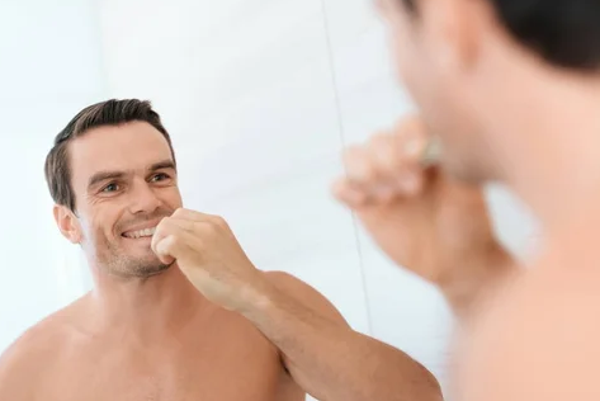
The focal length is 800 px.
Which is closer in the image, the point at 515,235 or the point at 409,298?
the point at 515,235

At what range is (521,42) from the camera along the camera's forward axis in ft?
1.34

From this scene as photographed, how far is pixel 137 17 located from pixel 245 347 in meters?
1.15

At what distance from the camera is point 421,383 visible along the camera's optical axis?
1.07m

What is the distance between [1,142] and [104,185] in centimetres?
83

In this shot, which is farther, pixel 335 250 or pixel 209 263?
pixel 335 250

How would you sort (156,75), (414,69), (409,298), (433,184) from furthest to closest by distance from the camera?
(156,75)
(409,298)
(433,184)
(414,69)

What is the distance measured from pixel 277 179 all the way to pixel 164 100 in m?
0.59

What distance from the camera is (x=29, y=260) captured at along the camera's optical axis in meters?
2.03

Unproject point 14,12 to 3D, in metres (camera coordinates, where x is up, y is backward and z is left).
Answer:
(0.50, -2.11, 0.75)

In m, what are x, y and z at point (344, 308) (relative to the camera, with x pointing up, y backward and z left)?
(-0.19, -1.40, -0.08)

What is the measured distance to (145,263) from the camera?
1.32m

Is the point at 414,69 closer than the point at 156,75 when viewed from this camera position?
Yes

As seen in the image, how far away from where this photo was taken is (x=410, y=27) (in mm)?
463

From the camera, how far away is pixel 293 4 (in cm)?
147

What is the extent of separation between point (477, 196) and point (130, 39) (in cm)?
164

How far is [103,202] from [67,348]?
29 cm

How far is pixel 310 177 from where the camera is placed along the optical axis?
1459 millimetres

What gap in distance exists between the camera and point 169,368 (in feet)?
4.39

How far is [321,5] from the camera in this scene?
1.38 m

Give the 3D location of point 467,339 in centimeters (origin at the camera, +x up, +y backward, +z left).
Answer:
(-9, -50, -11)

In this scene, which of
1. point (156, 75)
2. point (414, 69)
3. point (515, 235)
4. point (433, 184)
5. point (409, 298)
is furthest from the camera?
point (156, 75)

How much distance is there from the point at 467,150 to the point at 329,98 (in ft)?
3.03
